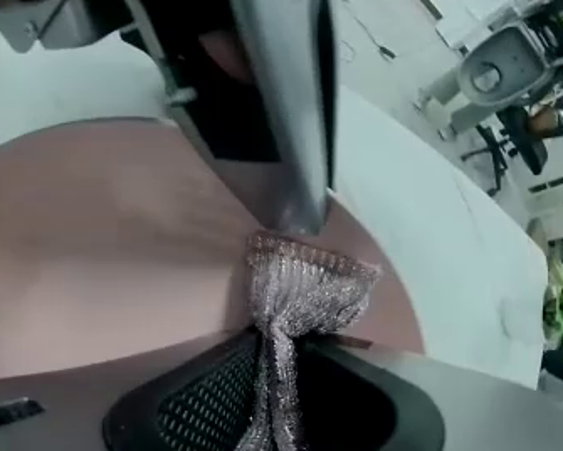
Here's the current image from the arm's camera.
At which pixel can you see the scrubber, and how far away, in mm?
(274, 360), 94 mm
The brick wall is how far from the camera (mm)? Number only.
no brick wall in this image
